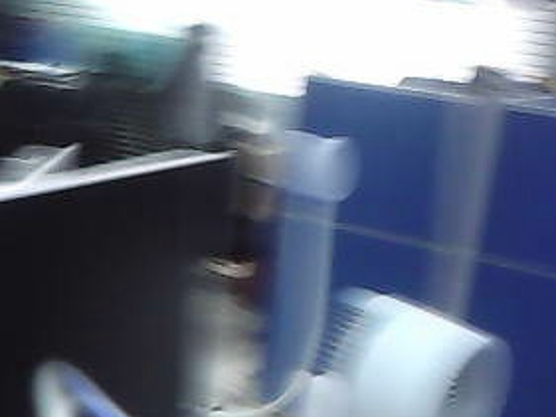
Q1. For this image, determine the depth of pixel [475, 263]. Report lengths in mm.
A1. 2354 millimetres.

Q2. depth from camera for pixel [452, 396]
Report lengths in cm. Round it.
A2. 101 centimetres.

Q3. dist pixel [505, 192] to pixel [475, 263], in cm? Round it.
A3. 20 centimetres.

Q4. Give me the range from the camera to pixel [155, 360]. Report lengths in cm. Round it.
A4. 60 centimetres.

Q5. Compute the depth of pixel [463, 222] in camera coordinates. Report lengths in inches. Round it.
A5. 94 inches.

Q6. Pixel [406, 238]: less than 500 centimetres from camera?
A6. Yep.

